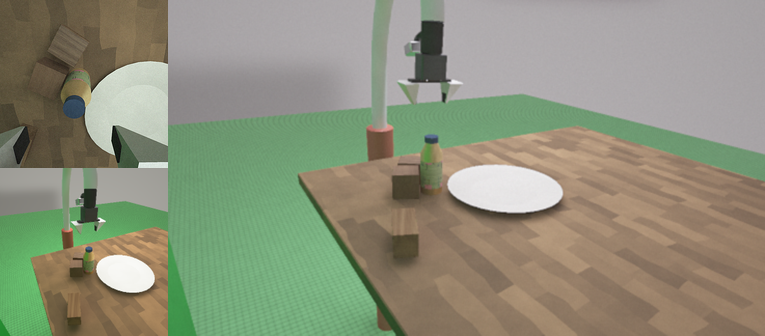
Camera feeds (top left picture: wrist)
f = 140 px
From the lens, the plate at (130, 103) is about 32.1 cm away.
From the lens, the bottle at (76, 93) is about 19.6 cm away.
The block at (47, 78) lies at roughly 24.6 cm from the camera.
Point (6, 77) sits 30.7 cm from the camera.
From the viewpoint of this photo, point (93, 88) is 31.4 cm away.
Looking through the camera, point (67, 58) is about 23.6 cm away.
